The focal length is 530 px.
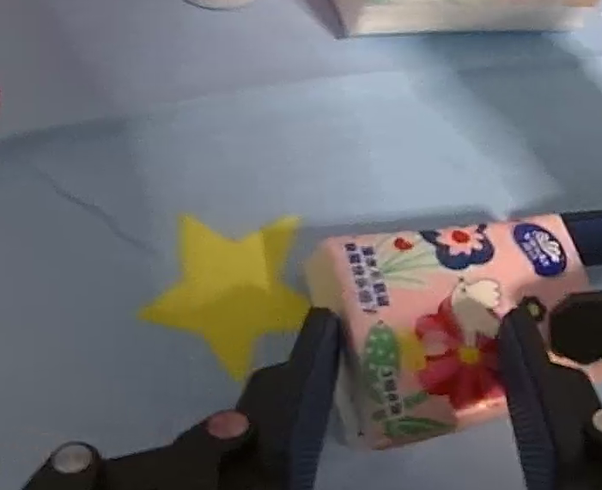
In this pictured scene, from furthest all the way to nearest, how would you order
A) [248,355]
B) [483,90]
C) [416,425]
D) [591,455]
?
1. [483,90]
2. [248,355]
3. [416,425]
4. [591,455]

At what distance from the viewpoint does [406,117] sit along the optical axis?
0.598 feet

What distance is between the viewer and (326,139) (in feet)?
0.57

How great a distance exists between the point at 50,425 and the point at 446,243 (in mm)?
115

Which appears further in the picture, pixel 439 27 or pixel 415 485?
pixel 439 27

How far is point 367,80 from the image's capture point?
7.35 inches

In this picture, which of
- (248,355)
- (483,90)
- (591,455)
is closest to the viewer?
(591,455)

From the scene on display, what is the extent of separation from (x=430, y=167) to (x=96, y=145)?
0.365 feet

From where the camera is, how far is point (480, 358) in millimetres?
119

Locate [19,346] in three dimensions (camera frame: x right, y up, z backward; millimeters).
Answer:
(-78, -28, -129)

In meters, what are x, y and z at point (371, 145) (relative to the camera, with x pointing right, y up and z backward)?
(0.023, 0.033, -0.174)

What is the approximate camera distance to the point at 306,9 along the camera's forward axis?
0.20 metres

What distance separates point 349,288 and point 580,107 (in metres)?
0.15

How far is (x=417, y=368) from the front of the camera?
0.384 ft

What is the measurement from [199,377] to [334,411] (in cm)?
3.6

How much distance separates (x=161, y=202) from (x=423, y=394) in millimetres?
91

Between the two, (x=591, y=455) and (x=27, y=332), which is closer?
(x=591, y=455)

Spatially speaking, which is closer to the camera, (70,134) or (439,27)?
(70,134)

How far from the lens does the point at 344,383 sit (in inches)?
4.95

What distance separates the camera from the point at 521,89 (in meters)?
0.20

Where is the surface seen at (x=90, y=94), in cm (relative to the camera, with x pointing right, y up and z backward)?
(-7.4, 4.8, -16.5)

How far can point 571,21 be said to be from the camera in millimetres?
212

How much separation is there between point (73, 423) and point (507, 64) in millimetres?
209
